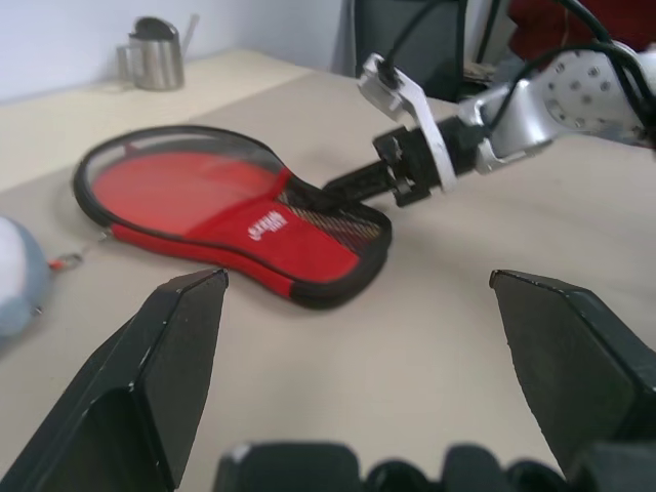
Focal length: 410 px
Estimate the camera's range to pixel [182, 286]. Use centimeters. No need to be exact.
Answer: Pixel [182, 286] sits about 8 centimeters away.
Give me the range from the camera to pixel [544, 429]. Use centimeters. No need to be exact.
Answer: I'd say 8 centimeters.
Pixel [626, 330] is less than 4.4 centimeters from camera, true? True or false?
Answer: false
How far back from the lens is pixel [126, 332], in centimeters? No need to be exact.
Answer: The camera is 7 centimeters from pixel [126, 332].
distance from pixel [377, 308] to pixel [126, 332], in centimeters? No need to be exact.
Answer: About 24 centimeters apart.
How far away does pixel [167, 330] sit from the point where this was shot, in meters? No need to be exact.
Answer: Roughly 0.07 meters.
